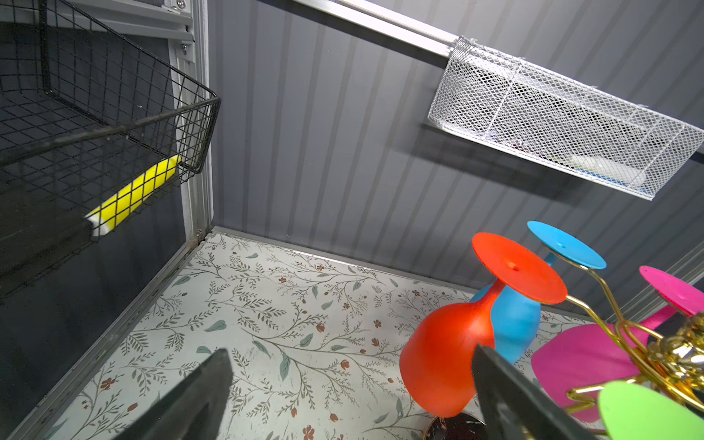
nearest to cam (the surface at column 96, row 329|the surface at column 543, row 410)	the surface at column 543, row 410
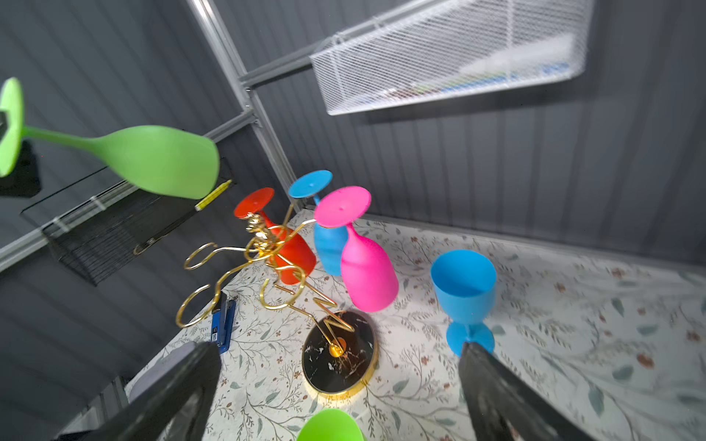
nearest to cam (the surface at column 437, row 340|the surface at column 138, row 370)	the surface at column 437, row 340
